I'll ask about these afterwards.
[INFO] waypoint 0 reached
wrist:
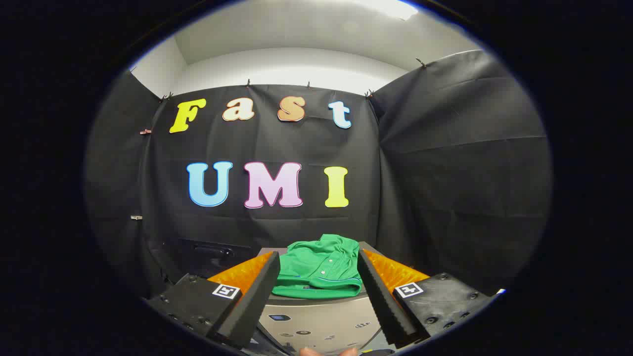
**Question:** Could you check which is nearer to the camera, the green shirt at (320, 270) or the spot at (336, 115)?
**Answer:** Looks like the green shirt at (320, 270).

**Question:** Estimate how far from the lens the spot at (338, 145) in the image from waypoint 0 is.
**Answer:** Around 44.5 in.

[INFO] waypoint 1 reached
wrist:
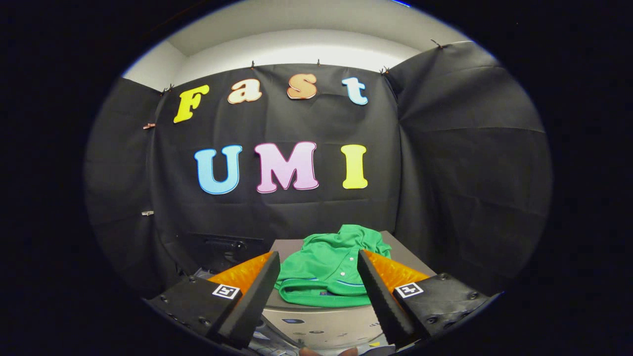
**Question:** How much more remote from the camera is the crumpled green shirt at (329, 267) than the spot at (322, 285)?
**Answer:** 2.0 in more distance.

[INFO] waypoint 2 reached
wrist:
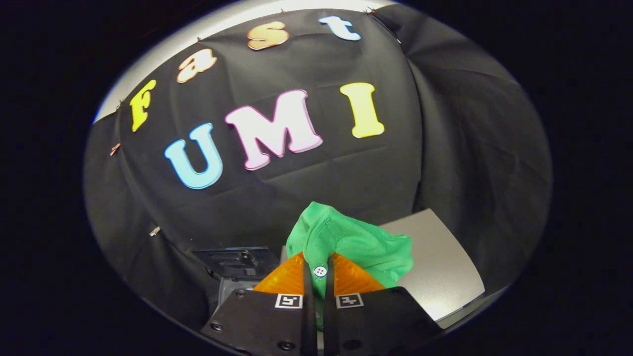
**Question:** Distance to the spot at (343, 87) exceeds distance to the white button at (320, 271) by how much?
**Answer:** 19.4 in more distance.

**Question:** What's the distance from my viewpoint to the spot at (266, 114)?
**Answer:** That's 23.9 in.

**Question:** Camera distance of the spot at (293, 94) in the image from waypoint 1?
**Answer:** 35.6 in, roughly.

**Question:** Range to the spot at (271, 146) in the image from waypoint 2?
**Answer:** About 26.5 in.

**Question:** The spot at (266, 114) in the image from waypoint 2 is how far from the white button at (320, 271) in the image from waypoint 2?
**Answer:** Somewhere around 27.3 in.

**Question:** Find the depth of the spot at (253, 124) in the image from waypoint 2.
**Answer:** The camera is 24.2 in from the spot at (253, 124) in the image from waypoint 2.

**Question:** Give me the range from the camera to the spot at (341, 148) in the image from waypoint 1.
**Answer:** 38.5 in from the camera.

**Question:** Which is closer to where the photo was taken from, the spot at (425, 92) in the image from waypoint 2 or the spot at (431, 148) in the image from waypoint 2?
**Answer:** The spot at (425, 92) in the image from waypoint 2 sits closer.

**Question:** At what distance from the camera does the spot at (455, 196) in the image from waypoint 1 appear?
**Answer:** Somewhere near 23.4 in.

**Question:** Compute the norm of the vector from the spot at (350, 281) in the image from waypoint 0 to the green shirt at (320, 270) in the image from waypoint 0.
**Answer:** Around 3.2 in, point to point.

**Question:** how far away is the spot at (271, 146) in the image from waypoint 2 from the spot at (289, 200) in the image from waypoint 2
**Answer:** Close to 12.4 in.

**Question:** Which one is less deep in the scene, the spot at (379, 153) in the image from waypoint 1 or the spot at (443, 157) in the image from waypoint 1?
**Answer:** Should be the spot at (443, 157) in the image from waypoint 1.

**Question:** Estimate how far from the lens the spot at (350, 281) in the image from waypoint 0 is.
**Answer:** Depth: 10.1 in.

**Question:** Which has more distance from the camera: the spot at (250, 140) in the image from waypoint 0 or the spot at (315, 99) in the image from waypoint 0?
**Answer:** That would be the spot at (315, 99) in the image from waypoint 0.

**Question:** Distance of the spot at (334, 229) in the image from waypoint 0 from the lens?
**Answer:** Looks like 40.9 in.

